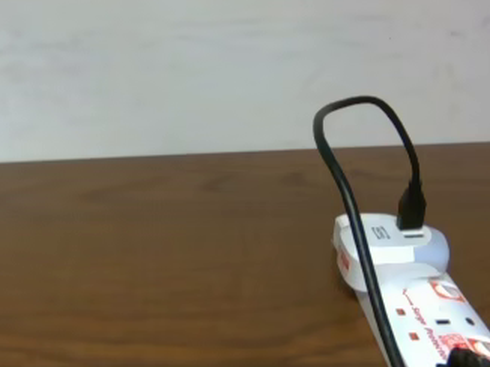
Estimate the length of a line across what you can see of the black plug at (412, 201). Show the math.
Real size ≈ 3.4 cm
Edges: (409, 228), (415, 179)
Size in the image = sqrt((415 - 409)^2 + (228 - 179)^2) = 49 px
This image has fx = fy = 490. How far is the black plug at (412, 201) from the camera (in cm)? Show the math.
Distance = focal length * real size / size in the image = 490 * 3.4 / 49 = 34.0 cm
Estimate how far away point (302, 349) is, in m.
0.32
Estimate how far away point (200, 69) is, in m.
0.57
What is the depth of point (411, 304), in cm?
31.5
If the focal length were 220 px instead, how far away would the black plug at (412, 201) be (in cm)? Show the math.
Distance = focal length * real size / size in the image = 220 * 3.4 / 49 = 15.3 cm
